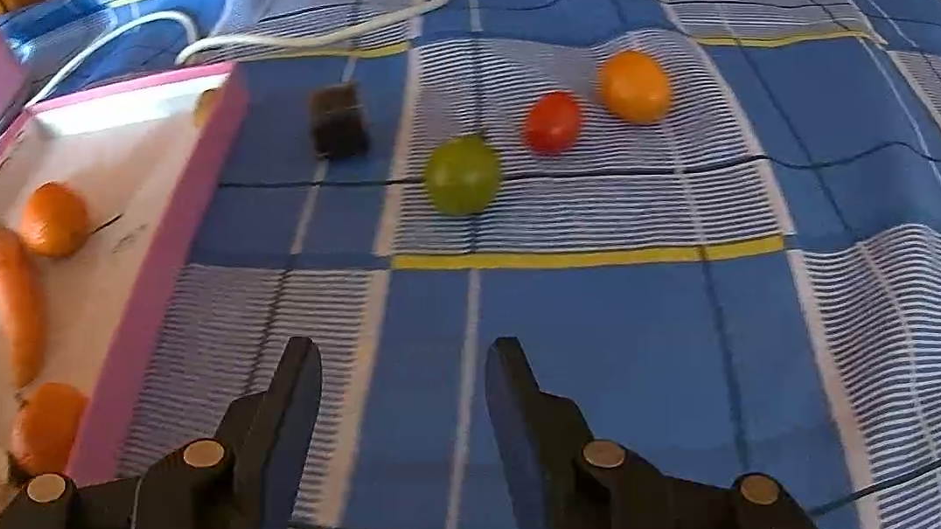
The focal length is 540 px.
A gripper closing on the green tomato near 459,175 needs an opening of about 1.2 inches.
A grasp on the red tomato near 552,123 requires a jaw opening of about 1.1 inches.
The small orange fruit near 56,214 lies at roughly 9.1 inches from the camera.
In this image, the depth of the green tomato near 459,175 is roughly 8.4 inches.
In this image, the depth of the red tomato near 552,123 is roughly 9.1 inches.
